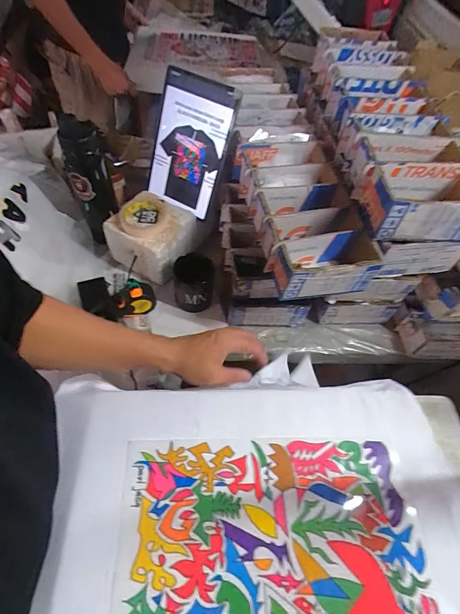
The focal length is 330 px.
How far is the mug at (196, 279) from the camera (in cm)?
68.4
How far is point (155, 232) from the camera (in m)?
0.668
